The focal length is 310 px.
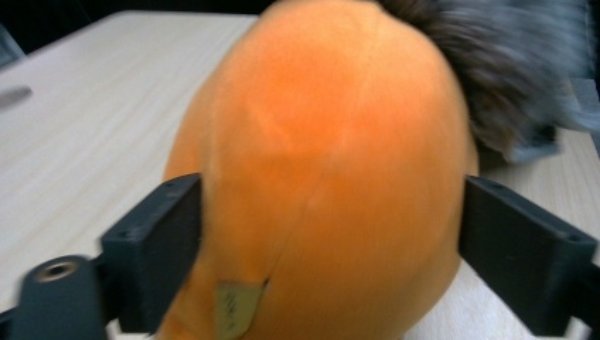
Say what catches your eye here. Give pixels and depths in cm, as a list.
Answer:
- ball (333, 142): 7.2 cm

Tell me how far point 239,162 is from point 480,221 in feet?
0.21

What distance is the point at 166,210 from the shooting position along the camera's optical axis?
6.6 centimetres

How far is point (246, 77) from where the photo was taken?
0.263ft

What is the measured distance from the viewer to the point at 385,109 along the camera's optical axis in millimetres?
80

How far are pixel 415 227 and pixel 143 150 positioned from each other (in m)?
0.22

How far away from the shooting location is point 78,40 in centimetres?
43.0

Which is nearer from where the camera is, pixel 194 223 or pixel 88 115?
pixel 194 223

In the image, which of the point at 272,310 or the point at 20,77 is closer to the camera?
the point at 272,310

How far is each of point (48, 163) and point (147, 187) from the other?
10.0cm

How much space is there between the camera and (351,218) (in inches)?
2.82

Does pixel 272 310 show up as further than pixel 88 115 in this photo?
No

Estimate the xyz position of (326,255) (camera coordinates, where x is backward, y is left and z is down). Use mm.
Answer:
(-71, -6, 20)

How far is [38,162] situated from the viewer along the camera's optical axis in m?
0.24

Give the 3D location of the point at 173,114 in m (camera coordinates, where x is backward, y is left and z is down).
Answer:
(-0.271, 0.112, -0.050)

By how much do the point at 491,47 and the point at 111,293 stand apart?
15.0cm

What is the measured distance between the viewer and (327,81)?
0.08 meters

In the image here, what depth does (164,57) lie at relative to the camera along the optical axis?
0.36 meters
